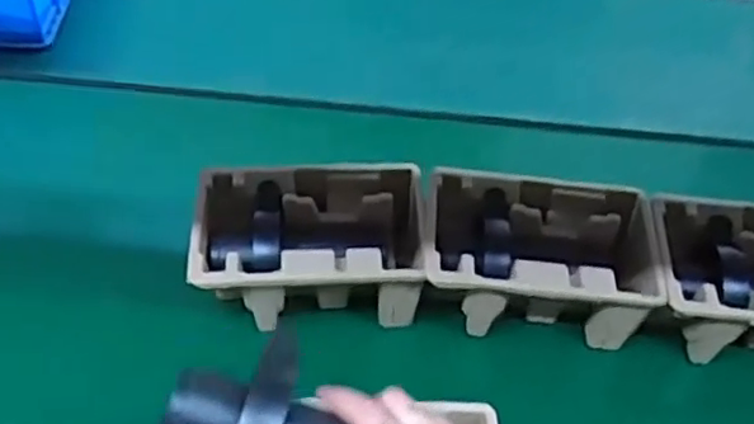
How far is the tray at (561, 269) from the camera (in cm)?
78.0
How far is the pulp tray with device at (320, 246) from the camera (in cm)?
77.4
